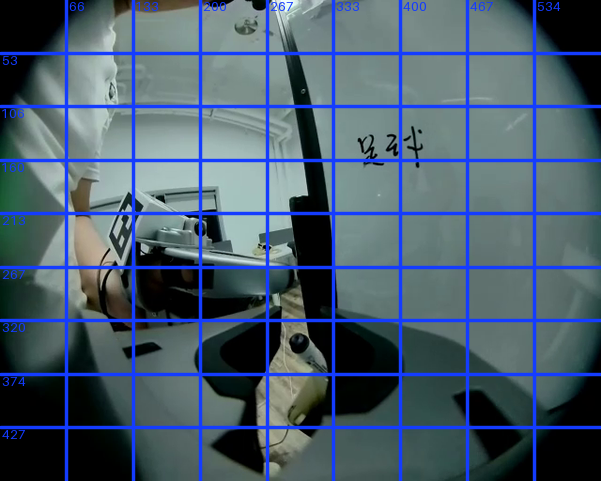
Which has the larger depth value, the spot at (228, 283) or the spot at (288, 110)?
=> the spot at (288, 110)
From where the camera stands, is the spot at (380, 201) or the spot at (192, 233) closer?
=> the spot at (380, 201)
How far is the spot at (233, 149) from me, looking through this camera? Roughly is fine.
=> about 76 inches
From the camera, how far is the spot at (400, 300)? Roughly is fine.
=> about 4 inches
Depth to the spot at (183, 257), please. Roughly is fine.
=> about 3 inches
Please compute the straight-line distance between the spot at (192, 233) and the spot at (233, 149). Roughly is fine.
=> about 97 inches
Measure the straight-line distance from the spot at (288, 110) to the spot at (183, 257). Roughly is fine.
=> about 114 inches
